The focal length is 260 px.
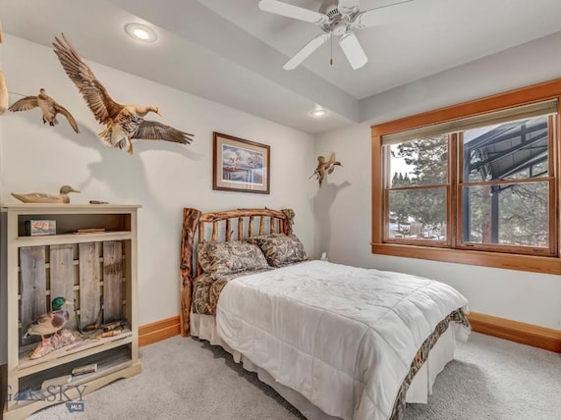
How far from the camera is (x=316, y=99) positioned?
3008 mm

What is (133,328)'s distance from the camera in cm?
204

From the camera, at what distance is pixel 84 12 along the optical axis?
1688 mm

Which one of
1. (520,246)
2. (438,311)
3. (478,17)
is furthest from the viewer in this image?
(520,246)

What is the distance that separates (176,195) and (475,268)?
321 cm

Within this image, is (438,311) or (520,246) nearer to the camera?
(438,311)

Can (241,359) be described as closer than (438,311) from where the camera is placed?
No

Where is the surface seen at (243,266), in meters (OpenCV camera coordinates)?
(-0.38, 0.58, 2.67)

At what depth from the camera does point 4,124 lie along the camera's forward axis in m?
1.85

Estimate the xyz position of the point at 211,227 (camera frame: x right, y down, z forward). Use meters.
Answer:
(-0.77, 0.19, 2.95)

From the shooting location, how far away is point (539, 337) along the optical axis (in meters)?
2.34

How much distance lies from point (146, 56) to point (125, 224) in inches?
54.6

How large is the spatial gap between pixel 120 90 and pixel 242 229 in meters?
1.84

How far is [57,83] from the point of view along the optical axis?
80.5 inches

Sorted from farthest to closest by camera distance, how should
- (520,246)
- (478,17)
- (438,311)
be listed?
(520,246), (478,17), (438,311)

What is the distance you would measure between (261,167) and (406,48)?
2018 mm

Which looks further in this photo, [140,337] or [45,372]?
[140,337]

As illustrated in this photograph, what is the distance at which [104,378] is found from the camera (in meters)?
1.87

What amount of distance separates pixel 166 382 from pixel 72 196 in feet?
5.35

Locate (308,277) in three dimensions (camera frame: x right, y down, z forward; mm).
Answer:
(259, 606, 2349)

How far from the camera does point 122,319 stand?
89.2 inches

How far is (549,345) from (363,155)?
106 inches

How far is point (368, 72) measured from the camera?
294 centimetres
